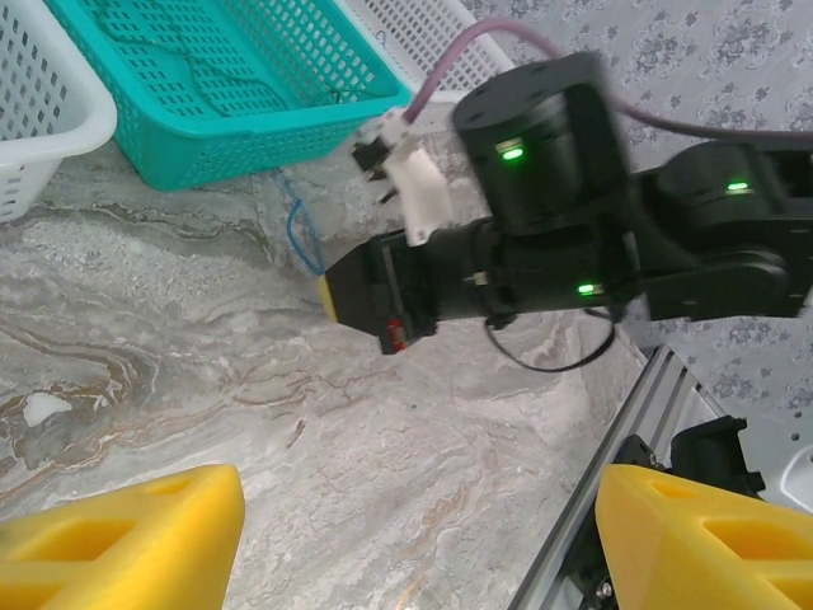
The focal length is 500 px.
Left or right: where is the white basket seen at (57,108) relative to the jaws?
[a] left
[b] right
a
From where this photo was taken, how far away is the white basket seen at (57,108)?
[a] 2.568 meters
[b] 1.239 meters
[c] 0.598 meters
[d] 0.288 meters
d
